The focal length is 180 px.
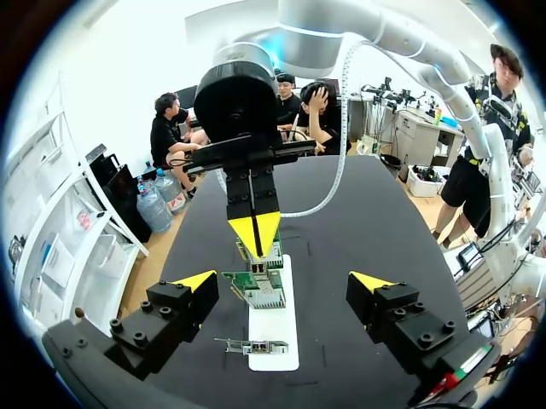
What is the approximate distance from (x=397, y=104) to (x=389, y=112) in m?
0.381

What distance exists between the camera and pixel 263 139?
0.159 metres

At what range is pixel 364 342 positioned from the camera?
0.215 metres

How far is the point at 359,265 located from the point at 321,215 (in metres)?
0.162

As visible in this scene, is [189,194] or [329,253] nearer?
[329,253]

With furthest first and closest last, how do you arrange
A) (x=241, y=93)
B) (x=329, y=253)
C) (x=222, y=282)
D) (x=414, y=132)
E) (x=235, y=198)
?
1. (x=414, y=132)
2. (x=329, y=253)
3. (x=222, y=282)
4. (x=235, y=198)
5. (x=241, y=93)

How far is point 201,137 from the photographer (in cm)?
172.1

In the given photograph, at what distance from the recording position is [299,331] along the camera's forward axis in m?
0.249

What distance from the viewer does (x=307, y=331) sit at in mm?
247

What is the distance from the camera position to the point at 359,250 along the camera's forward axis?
35.6 centimetres

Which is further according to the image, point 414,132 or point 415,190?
point 415,190

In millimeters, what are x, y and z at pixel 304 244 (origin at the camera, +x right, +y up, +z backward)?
(50, -78, -384)

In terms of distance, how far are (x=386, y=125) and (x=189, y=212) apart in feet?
8.417

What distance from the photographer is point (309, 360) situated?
0.208 metres

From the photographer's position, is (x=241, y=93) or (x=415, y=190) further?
(x=415, y=190)

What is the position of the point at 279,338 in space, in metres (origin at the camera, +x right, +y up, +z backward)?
(-0.004, -0.214, -0.238)

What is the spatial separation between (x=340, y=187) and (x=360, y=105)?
7.391 ft

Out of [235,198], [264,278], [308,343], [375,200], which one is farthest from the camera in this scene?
[375,200]

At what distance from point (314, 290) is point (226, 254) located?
0.204 m

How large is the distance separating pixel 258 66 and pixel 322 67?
0.128 meters

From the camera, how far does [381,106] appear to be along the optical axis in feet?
5.996

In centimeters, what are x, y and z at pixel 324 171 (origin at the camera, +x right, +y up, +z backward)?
(14.3, 12.3, -58.1)

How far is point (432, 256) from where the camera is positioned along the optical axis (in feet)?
1.003
